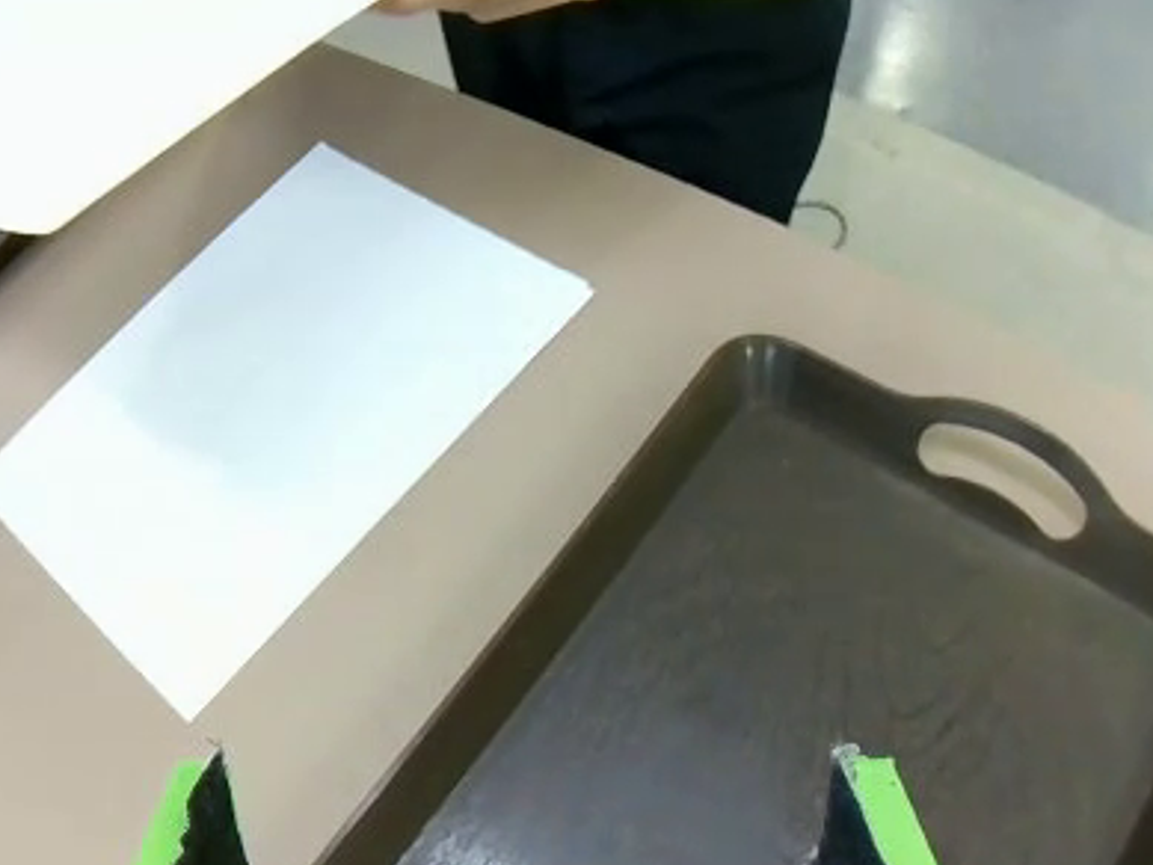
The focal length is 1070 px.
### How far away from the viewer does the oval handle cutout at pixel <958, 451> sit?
464 millimeters

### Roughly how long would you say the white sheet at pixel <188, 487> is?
293 millimeters

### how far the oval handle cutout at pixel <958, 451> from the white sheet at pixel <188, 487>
378 millimeters

